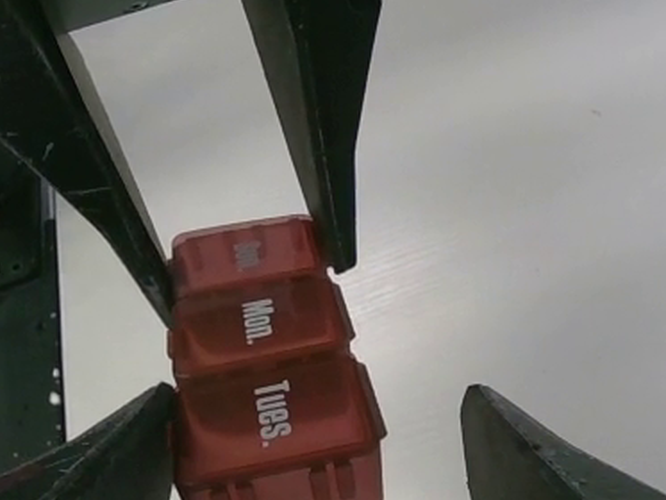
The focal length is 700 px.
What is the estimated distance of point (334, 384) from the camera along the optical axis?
135 mm

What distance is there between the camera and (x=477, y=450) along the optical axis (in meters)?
0.133

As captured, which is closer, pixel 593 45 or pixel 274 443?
pixel 274 443

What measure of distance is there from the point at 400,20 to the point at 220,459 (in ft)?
1.491

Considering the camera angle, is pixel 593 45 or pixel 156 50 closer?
pixel 593 45

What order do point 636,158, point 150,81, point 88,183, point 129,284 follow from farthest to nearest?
1. point 150,81
2. point 129,284
3. point 636,158
4. point 88,183

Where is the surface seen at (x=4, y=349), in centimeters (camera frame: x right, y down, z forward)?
(-23.1, 7.0, 48.8)

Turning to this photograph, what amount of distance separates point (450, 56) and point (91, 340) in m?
0.315

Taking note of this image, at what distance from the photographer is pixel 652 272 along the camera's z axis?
0.385m

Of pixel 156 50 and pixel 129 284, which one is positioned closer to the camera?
pixel 129 284

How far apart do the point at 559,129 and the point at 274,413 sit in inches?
14.33

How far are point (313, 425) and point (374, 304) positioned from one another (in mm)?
300

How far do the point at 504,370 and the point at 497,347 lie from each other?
14 mm

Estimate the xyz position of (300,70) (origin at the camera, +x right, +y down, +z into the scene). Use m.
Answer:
(-0.006, -0.036, 0.143)

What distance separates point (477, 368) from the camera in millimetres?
388

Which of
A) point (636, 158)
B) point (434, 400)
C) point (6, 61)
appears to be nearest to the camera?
point (6, 61)

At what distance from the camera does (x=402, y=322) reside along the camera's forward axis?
1.358 ft

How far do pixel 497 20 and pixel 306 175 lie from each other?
371mm

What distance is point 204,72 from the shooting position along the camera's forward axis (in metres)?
0.559

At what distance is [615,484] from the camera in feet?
0.298

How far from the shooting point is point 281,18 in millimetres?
147

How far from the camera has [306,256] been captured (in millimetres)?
174

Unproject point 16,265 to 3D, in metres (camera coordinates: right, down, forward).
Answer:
(-0.233, 0.011, 0.516)
